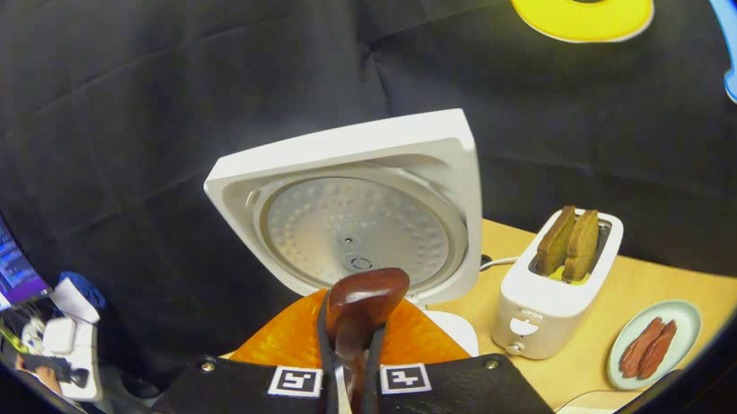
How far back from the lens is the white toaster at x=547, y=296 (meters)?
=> 0.265 m
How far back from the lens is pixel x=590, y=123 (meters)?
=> 0.351 m
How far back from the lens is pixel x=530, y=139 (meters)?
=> 0.452 m
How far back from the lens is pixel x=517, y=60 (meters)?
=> 0.395 m
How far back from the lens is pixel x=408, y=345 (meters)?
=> 0.097 m
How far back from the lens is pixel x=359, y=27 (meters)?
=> 0.702 m
